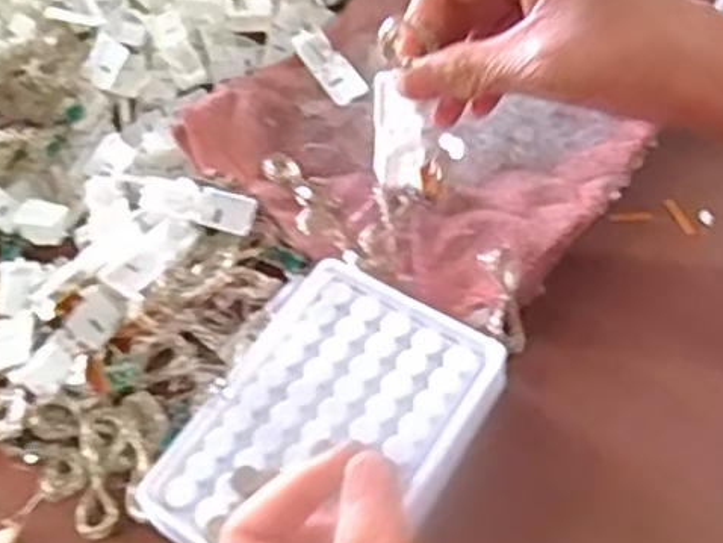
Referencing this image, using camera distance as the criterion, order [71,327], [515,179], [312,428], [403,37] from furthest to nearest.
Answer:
[515,179] > [71,327] > [312,428] > [403,37]

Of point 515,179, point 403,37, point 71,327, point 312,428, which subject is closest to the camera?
point 403,37

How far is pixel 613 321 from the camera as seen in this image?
0.415 metres

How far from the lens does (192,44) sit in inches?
20.85

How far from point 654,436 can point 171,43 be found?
350 millimetres

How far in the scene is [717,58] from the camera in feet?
0.922

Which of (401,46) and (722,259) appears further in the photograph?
(722,259)

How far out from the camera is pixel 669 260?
1.410 ft

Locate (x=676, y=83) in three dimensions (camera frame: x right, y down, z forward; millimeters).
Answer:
(102, -61, 284)

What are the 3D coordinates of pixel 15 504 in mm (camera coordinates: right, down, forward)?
(-152, 101, 414)

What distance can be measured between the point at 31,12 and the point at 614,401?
1.292ft

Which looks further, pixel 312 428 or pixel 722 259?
pixel 722 259

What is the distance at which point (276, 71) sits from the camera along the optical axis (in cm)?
51.4

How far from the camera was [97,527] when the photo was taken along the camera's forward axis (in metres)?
0.394

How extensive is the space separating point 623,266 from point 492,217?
67 mm

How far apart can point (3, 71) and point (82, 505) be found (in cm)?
26.2

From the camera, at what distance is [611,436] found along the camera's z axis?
0.386m

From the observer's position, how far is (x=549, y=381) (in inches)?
15.82

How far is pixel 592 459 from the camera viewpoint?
0.382m

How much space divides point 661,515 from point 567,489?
38 millimetres

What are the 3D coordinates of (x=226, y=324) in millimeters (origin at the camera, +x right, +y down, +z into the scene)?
(-63, 24, 428)
